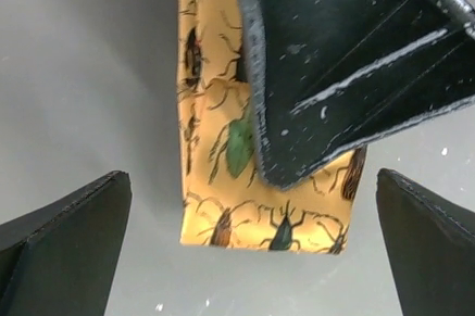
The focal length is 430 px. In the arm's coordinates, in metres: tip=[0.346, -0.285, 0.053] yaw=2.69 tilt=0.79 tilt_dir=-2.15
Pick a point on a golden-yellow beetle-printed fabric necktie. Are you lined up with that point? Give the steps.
Golden-yellow beetle-printed fabric necktie: at (235, 210)
Where the gripper would land if lowered vertically: (241, 163)
Offset right in the picture ≈ -0.004 m
Offset up in the picture ≈ -0.014 m
Picture right, in the arm's axes = (cos(yaw), sin(yaw)) = (cos(2.69), sin(2.69)) = (-0.900, 0.436)
Picture up, in the arm's axes = (-sin(yaw), cos(yaw)) = (-0.436, -0.900)
Move = offset right · picture right + offset up · picture up = -0.004 · (-0.900, 0.436) + (-0.014) · (-0.436, -0.900) = (0.010, 0.011) m
Goal = tip + move = (0.346, -0.285) + (0.010, 0.011) = (0.356, -0.274) m
Length of the move = √(0.010² + 0.011²) = 0.015 m
Lined up (within 0.02 m)? 0.015 < 0.02, so yes
